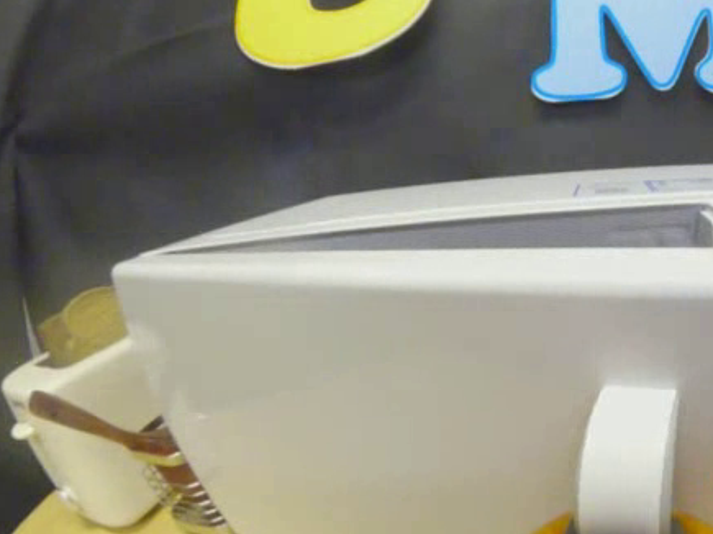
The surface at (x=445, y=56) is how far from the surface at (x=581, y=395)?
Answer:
It's about 22.9 inches.
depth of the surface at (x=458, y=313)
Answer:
Around 5.9 inches.
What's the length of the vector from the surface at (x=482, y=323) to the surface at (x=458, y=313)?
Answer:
Roughly 0.3 inches.
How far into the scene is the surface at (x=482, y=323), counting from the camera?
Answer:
Roughly 5.7 inches.
